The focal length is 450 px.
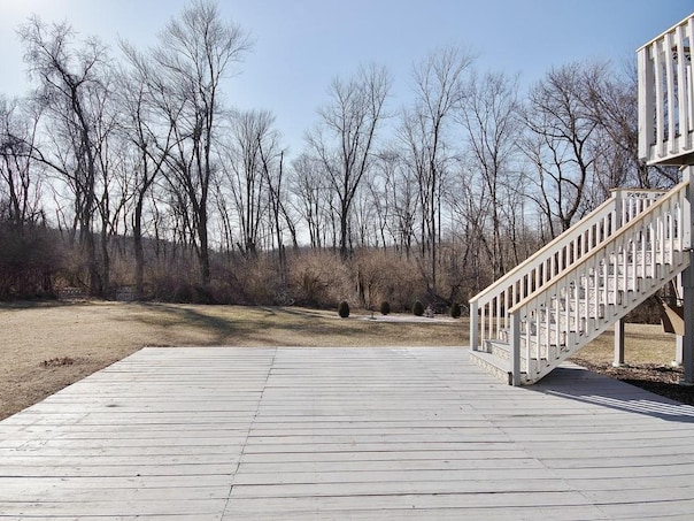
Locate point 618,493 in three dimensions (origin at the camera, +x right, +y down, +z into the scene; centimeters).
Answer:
(137, 118, 226)

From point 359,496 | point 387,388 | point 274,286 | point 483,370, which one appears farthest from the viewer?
point 274,286

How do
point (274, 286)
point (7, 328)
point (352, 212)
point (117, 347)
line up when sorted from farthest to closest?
point (352, 212) > point (274, 286) > point (7, 328) > point (117, 347)

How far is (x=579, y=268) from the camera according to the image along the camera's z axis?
452 centimetres

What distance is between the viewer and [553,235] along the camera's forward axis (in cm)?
2033

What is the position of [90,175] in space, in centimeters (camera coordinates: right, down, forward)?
(-1224, -405, 2146)

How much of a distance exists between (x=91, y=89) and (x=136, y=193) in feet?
20.8

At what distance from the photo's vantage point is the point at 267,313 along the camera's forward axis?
14772 millimetres

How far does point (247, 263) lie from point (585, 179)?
50.0ft

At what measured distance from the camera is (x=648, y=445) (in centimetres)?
292

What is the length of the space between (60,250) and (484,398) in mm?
21794

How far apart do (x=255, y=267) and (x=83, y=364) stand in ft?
45.7

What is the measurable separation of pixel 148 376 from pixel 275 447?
2.62 metres

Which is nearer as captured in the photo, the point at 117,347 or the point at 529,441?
the point at 529,441

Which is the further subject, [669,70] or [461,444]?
[669,70]

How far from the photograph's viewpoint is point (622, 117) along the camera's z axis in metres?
16.9

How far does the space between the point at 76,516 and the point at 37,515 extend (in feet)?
0.60

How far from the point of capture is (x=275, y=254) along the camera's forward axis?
91.1 ft

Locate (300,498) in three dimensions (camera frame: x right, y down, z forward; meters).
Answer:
(-0.23, 1.15, 2.17)

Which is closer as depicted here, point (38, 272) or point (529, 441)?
point (529, 441)

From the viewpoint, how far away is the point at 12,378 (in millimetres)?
5274

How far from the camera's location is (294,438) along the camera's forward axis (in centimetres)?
299

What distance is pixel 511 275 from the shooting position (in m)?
5.48
